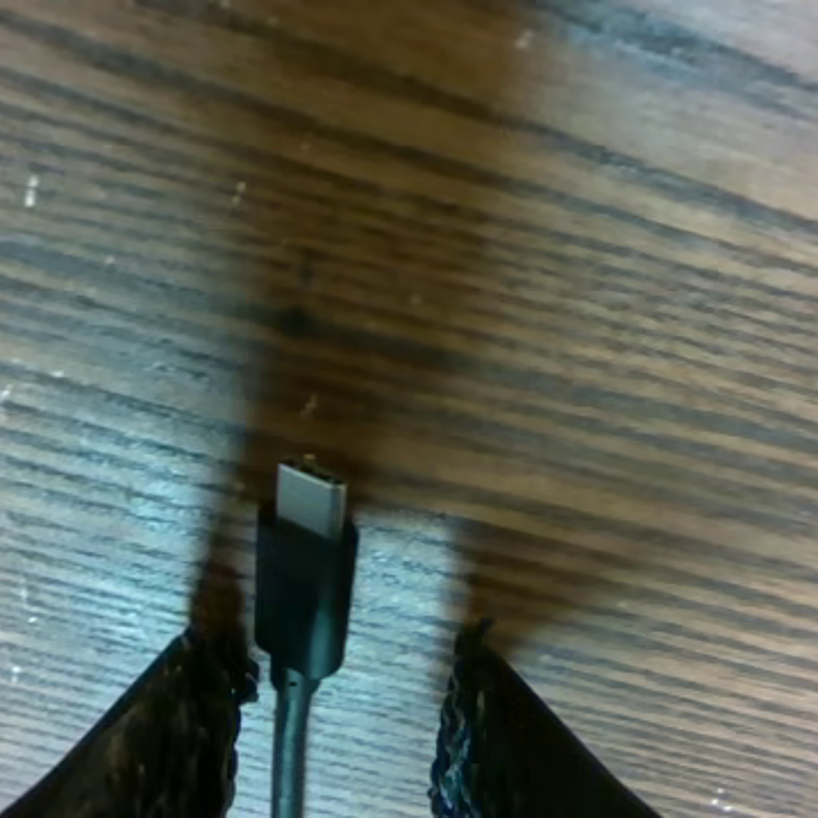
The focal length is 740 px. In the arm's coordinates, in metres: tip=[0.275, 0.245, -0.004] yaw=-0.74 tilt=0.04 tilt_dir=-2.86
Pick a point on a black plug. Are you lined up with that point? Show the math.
Black plug: pixel (305, 532)
Going straight down, the gripper lands at: (347, 667)
Offset right in the image: about -0.005 m
Offset up in the image: about 0.021 m
Image right, in the arm's axes = (cos(yaw), sin(yaw)) = (cos(-0.74), sin(-0.74)) = (0.738, -0.674)
Image up, in the arm's axes = (-sin(yaw), cos(yaw)) = (0.674, 0.738)
Move = offset right * image right + offset up * image up = -0.005 * (0.738, -0.674) + 0.021 * (0.674, 0.738) = (0.010, 0.019) m
Target = tip + move = (0.275, 0.245) + (0.010, 0.019) = (0.285, 0.264) m
Distance to move = sqrt(0.010^2 + 0.019^2) = 0.021 m
Lined up (within 0.02 m)? 0.021 >= 0.02, so no
